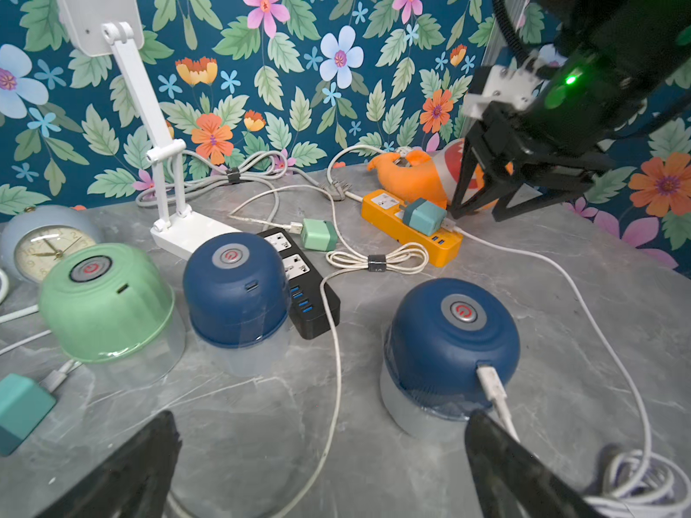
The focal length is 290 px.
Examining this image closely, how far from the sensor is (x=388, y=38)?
0.54 m

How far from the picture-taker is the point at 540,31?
578 millimetres

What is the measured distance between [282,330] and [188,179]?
1.338 feet

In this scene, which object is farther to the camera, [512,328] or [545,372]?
[545,372]

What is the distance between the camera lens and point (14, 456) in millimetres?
212

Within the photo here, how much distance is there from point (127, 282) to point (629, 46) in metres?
0.37

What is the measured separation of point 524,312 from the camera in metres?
0.36

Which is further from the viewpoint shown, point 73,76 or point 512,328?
point 73,76

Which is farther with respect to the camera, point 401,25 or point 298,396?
point 401,25

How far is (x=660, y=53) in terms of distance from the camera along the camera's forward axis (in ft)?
0.61

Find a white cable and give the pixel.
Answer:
[491,385]

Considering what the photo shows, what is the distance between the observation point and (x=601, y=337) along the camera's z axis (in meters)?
0.34

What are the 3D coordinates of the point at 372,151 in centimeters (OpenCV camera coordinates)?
(5.5, -22.6, 65.5)

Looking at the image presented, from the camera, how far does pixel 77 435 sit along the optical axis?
22.7 centimetres

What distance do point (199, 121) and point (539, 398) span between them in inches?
23.16

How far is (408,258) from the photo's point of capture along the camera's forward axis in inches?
16.29

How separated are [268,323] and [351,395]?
10.5 centimetres

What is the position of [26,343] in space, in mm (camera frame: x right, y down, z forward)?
(-337, 84, 280)
